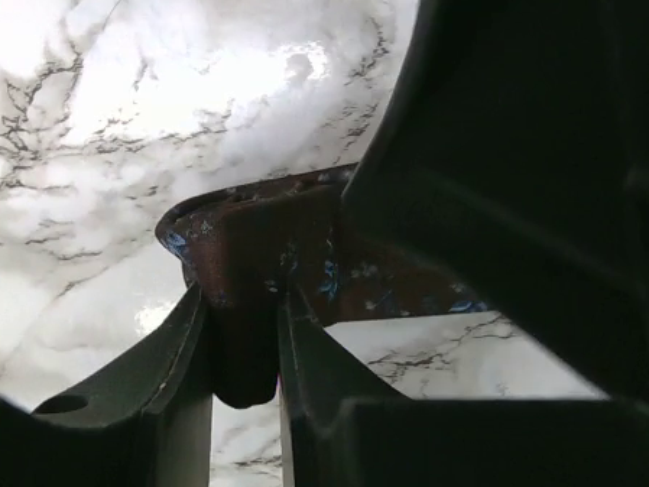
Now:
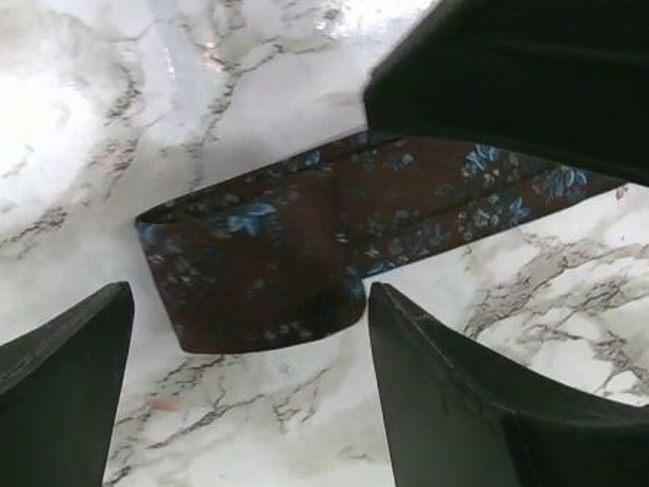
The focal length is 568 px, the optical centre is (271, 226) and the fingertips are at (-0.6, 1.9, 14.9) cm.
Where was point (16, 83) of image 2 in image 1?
[262, 33]
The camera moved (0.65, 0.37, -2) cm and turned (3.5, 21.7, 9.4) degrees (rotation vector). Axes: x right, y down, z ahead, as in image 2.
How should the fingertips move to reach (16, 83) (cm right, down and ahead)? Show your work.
In image 1: (262, 33)
Lens distortion: small, but there's too little parallax to triangulate reliably
Estimated depth ≈ 19.1 cm
Right of the camera = (x - centre x) · depth / focal length = (16 - 271) · 19.1 / 568 = -8.6 cm
Down from the camera = (y - centre y) · depth / focal length = (83 - 226) · 19.1 / 568 = -4.8 cm
Offset = (right, down, depth) - fingertips = (-8.6, -4.8, 19.1) - (-0.6, 1.9, 14.9) = (-8.0, -6.7, 4.2) cm
Between the fingers? no
